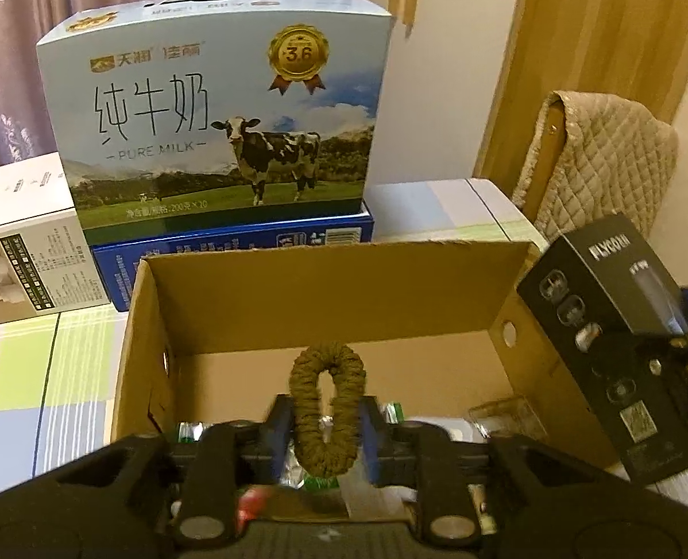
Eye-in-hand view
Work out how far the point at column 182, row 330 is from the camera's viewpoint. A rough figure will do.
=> 36 cm
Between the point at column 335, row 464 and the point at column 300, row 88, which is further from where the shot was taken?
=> The point at column 300, row 88
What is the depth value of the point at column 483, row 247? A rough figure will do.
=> 35 cm
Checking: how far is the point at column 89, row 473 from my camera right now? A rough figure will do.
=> 7 cm
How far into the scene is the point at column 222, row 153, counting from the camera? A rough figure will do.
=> 34 cm
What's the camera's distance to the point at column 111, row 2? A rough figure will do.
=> 94 cm
